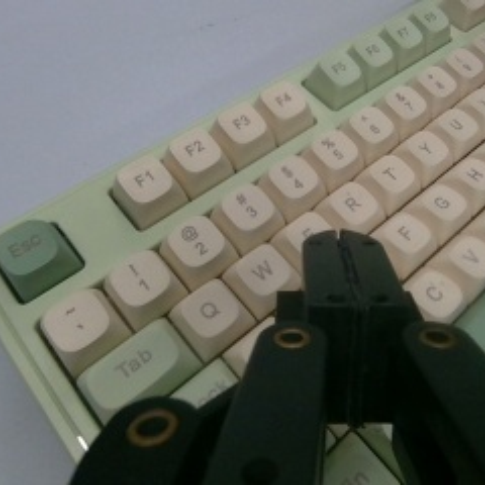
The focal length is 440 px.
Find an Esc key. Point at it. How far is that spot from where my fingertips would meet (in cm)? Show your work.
Where the fingertips would meet: pixel (328, 272), depth: about 11.4 cm
Esc key: pixel (37, 255), depth: about 12.0 cm
Ahead = object depth - fingertip depth = 12.0 - 11.4 = 0.6 cm
Right of the fingertips: about -7.9 cm
Down from the fingertips: about -0.4 cm
Distance = sqrt(ahead^2 + right^2 + down^2) = sqrt(0.6^2 + (-7.9)^2 + (-0.4)^2) = 7.9 cm
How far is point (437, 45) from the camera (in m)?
0.192
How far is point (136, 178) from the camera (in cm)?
13.5
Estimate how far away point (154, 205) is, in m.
0.134
